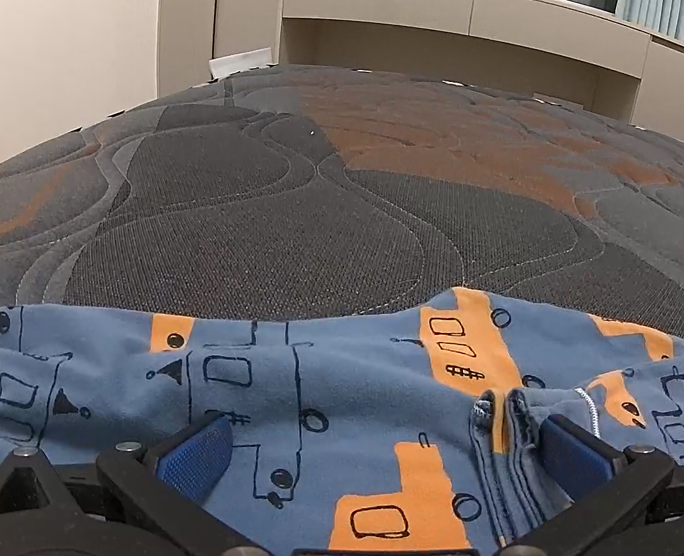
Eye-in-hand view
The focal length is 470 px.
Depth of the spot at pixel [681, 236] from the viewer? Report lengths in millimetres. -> 396 millimetres
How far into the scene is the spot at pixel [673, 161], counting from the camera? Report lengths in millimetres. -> 760 millimetres
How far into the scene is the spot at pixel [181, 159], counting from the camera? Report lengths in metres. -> 0.44 metres
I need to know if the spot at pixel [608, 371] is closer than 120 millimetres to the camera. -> No
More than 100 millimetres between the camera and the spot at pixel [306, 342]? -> Yes
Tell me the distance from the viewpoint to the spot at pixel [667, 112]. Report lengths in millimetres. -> 1481 millimetres
